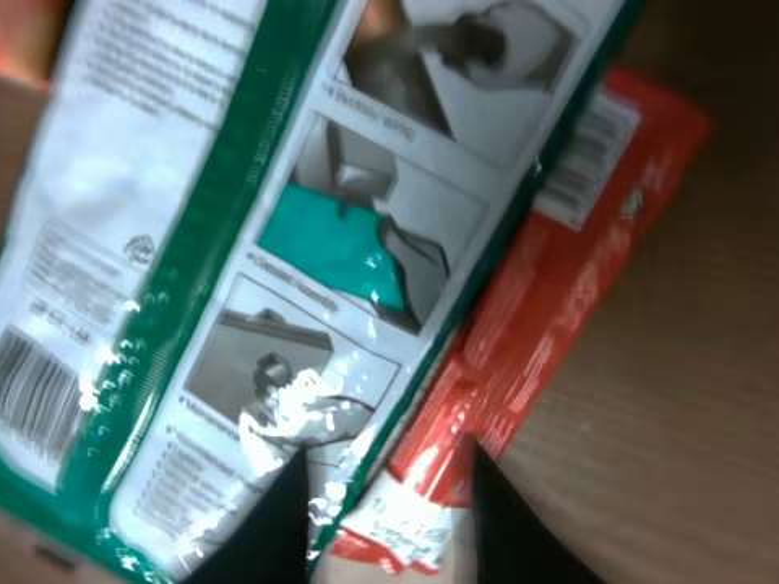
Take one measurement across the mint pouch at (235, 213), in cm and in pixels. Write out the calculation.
Actual size ≈ 13.2 cm
Opposite edges: (47, 112), (451, 331)
Size in pixels = √((451 − 47)² + (331 − 112)²) = 460 px
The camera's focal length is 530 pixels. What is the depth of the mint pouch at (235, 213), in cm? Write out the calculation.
Depth = focal length × actual size / size in pixels = 530 × 13.2 / 460 = 15.2 cm
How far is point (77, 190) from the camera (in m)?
0.153
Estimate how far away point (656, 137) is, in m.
0.130
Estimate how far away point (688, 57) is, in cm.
12.9
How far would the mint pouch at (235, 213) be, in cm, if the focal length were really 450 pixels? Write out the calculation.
Depth = focal length × actual size / size in pixels = 450 × 13.2 / 460 = 12.9 cm
